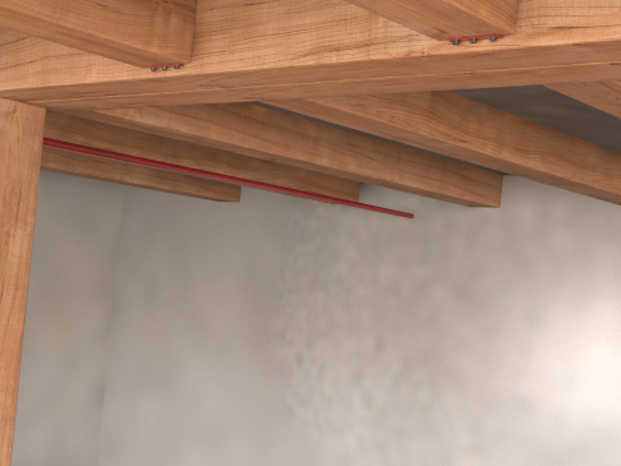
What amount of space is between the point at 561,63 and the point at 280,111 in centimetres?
354

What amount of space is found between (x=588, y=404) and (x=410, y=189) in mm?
2129

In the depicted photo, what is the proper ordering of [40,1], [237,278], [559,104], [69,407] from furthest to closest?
[69,407] > [237,278] > [559,104] > [40,1]

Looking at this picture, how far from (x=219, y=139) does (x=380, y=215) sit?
3511mm

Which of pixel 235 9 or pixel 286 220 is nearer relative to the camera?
pixel 235 9

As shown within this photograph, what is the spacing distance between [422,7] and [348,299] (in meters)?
6.91

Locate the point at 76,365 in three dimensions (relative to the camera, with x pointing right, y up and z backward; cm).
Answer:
(-246, -140, -1184)

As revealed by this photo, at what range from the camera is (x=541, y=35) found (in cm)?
354

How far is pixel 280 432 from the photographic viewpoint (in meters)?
10.5

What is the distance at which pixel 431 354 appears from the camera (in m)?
9.53

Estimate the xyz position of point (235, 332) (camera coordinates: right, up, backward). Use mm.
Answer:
(-728, -972, -11003)

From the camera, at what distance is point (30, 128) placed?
5.71 metres

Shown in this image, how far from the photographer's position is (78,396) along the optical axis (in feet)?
38.9

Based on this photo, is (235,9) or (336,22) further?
(235,9)

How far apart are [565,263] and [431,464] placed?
2046 millimetres

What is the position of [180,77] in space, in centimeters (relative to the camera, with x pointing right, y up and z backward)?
(-53, 63, -461)

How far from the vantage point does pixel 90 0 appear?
13.6ft

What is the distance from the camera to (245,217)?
436 inches

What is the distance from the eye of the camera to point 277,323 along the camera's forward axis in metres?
10.7

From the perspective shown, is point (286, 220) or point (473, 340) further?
point (286, 220)

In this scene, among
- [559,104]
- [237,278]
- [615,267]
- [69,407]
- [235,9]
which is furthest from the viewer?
[69,407]

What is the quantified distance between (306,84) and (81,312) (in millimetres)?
7856

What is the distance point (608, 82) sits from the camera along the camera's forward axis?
4.16 metres
